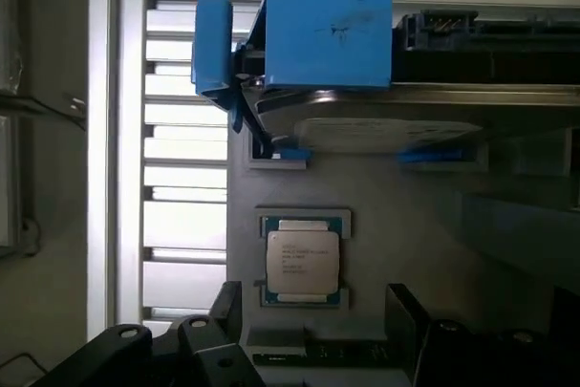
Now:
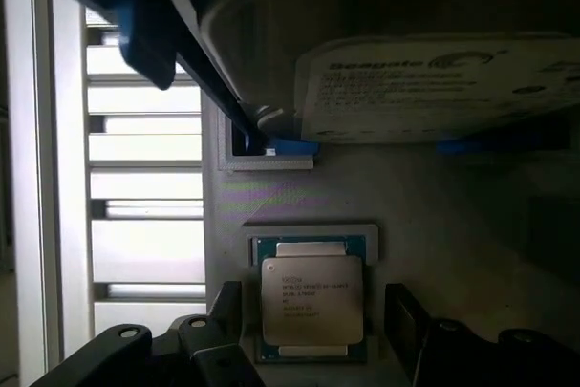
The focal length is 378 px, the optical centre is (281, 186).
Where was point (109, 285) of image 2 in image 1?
[154, 249]
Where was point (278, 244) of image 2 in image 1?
[280, 221]
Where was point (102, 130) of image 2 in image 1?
[152, 135]
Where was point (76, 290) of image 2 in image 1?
[130, 252]
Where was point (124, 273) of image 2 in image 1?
[165, 241]
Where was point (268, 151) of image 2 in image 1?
[275, 155]
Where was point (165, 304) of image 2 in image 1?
[196, 264]
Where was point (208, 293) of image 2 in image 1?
[228, 258]
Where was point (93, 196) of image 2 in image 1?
[145, 183]
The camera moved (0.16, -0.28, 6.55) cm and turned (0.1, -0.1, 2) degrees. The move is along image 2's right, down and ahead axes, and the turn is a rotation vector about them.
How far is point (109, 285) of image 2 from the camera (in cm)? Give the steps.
In image 1: (154, 249)
Lens distortion: small
Corrected for the turn = (154, 249) rotated by (-0.1, 0.1, -2) degrees = (157, 254)
Disparity in x = 157 − 109 = 48 px
Pixels from centre = 157 − 281 = -124 px
Depth = (focal length × move right − pixels from centre × move ahead) ÷ disparity = (378 × 0.16 − (-124) × 6.55) ÷ 48 = (60.48 − (-812.2)) ÷ 48 = 872.68 ÷ 48 = 18.2 cm
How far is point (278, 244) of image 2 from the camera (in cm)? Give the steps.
In image 1: (280, 221)
Lens distortion: small
Corrected for the turn = (280, 221) rotated by (-0.1, 0.1, -2) degrees = (282, 222)
Disparity in y = 222 − 244 = -22 px
Pixels from centre = 222 − 186 = 36 px
Depth = (focal length × move down − pixels from centre × move ahead) ÷ disparity = (378 × (-0.28) − 36 × 6.55) ÷ (-22) = (-105.84 − 235.8) ÷ (-22) = -341.64 ÷ (-22) = 15.5 cm
